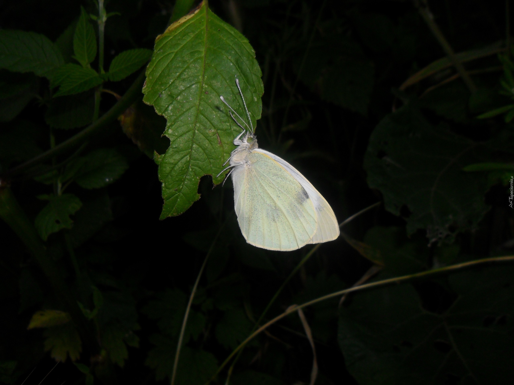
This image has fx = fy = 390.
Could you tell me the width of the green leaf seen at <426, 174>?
0.046 metres
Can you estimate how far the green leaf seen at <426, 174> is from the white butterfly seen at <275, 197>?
0.052 metres
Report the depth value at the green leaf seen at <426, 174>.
0.130 metres
